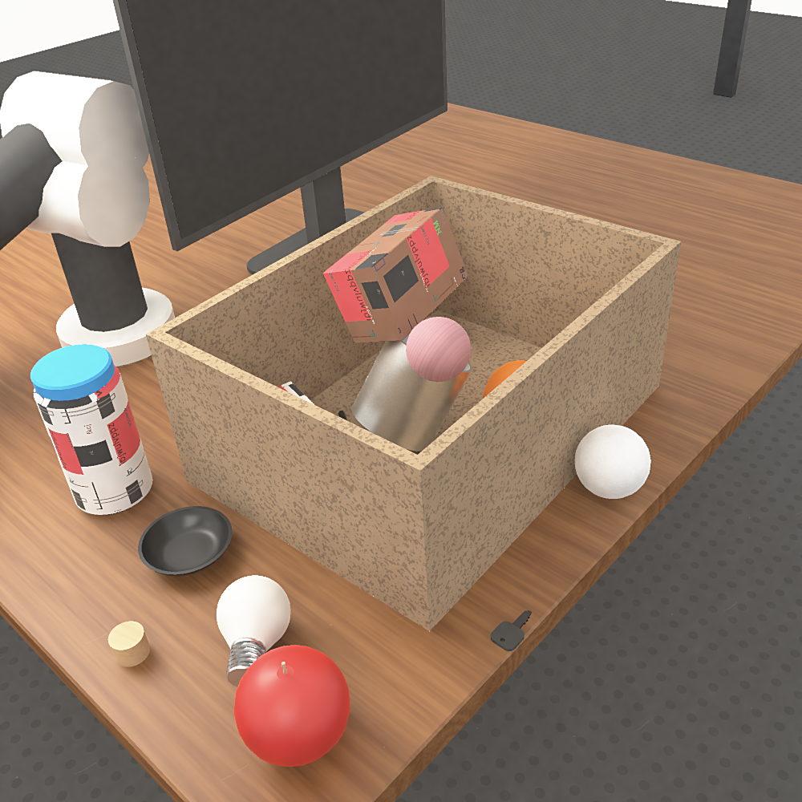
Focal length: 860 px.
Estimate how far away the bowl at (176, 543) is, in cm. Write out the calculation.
Real size ~ 8.1 cm
Endpoints: (139, 556), (231, 526)
Size in pixels = sqrt((231 - 139)**2 + (556 - 526)**2) = 97 px
Depth = focal length * real size / size in pixels = 860 * 8.1 / 97 = 71.8 cm
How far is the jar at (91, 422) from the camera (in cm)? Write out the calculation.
Real size ~ 15.9 cm
Endpoints: (63, 348), (124, 510)
Size in pixels = sqrt((124 - 63)**2 + (510 - 348)**2) = 173 px
Depth = focal length * real size / size in pixels = 860 * 15.9 / 173 = 79.0 cm
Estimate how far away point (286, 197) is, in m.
1.370
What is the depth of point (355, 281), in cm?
76.8
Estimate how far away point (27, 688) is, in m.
1.445
